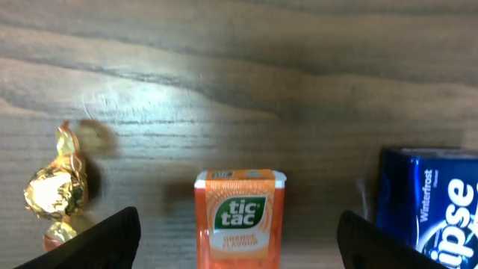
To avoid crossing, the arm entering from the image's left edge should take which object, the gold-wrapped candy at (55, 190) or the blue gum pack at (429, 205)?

the gold-wrapped candy

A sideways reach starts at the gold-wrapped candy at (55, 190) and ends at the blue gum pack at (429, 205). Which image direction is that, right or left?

right

